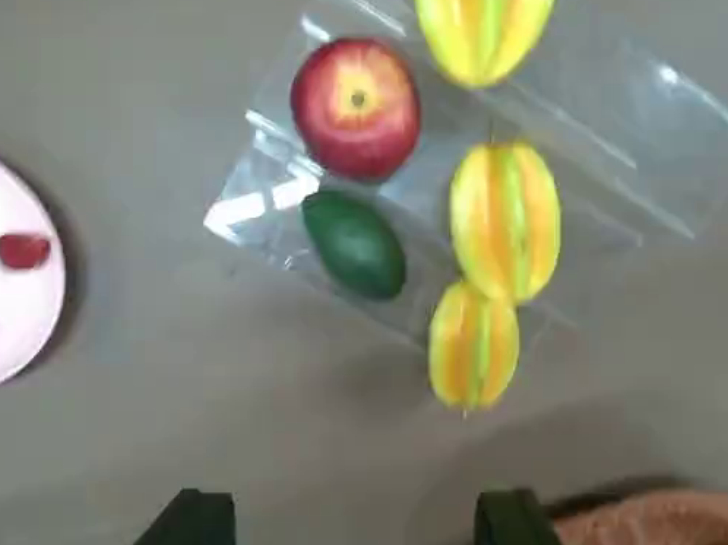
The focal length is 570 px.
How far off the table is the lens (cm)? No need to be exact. 49 cm.
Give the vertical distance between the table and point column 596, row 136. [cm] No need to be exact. 0 cm.
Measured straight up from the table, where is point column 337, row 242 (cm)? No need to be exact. 8 cm.
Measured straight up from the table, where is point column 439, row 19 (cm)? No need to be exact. 20 cm.
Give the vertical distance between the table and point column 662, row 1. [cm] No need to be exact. 0 cm.
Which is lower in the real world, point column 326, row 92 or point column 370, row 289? Point column 370, row 289.
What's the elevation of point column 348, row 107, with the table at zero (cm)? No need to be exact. 16 cm.
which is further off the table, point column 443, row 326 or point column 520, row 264 Point column 520, row 264.
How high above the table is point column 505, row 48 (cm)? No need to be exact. 20 cm.
